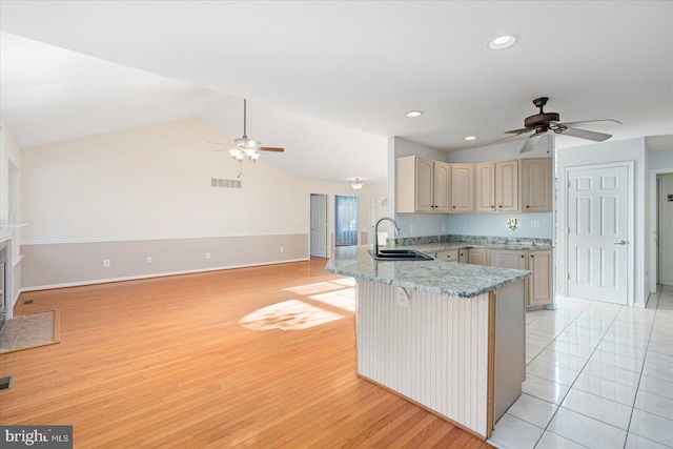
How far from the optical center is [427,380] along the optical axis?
2072mm

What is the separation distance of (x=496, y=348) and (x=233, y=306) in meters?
3.55

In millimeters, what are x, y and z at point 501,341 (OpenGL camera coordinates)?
(1002, -710, -1932)

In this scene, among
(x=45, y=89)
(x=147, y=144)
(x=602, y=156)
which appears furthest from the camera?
(x=147, y=144)

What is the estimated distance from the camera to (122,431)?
187 cm

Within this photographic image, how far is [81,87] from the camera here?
3316mm

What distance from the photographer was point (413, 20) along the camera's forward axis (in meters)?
1.71

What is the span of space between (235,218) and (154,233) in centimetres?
175

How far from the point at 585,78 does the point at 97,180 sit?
22.9 feet

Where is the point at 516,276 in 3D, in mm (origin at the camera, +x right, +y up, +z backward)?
(1135, -324, -1998)

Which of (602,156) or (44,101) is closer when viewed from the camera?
(44,101)

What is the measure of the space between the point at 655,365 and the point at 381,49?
3.43m

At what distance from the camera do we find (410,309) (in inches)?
84.6

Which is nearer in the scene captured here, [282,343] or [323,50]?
[323,50]

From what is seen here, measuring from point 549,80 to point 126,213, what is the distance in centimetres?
671

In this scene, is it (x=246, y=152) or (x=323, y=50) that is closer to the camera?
(x=323, y=50)

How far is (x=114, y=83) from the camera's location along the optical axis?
3.48 m

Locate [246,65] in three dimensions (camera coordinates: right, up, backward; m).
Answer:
(-0.64, 1.12, -2.25)

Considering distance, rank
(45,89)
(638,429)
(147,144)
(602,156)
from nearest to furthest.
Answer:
(638,429) → (45,89) → (602,156) → (147,144)

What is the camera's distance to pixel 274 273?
22.9ft

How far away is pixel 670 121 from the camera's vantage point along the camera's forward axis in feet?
11.7

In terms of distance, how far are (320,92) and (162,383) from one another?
104 inches

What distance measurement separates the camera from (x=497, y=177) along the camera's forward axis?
453 centimetres
